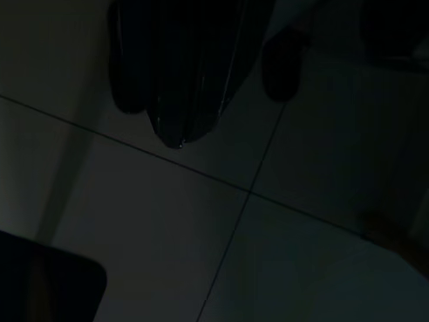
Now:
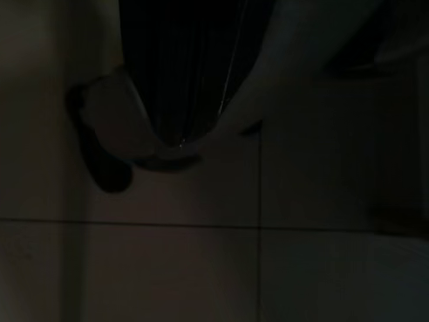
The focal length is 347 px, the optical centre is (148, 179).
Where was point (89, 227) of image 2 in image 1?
[94, 136]
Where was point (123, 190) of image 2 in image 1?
[135, 113]
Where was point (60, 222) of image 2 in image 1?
[70, 123]
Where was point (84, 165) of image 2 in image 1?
[106, 78]
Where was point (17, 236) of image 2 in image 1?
[28, 123]
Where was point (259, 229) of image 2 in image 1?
[248, 192]
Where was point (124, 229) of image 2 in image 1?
[124, 149]
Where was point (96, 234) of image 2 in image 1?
[98, 144]
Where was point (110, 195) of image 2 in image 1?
[122, 113]
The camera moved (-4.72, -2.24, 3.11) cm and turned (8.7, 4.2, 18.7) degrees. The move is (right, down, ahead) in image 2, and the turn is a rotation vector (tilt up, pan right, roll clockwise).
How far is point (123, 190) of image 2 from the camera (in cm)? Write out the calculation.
Match in image 1: (135, 113)
Lens distortion: small
With the camera's turn undone = (135, 113) rotated by (-8.7, -4.2, -18.7) degrees = (98, 177)
Parallax in x = 98 - 123 = -25 px
Pixels from centre = 98 - 148 = -50 px
Depth = (focal length * move right - pixels from centre * move ahead) / parallax = (347 * (-4.72) - (-50) * 3.11) / (-25) = (-1637.84 - (-155.5)) / (-25) = -1482.34 / (-25) = 59.3 cm
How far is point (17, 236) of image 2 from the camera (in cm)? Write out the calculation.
Match in image 1: (28, 123)
Lens distortion: small
With the camera's turn undone = (28, 123) rotated by (-8.7, -4.2, -18.7) degrees = (-4, 221)
Parallax in x = -4 - 17 = -21 px
Pixels from centre = -4 - 148 = -152 px
Depth = (focal length * move right - pixels from centre * move ahead) / parallax = (347 * (-4.72) - (-152) * 3.11) / (-21) = (-1637.84 - (-472.72)) / (-21) = -1165.12 / (-21) = 55.5 cm
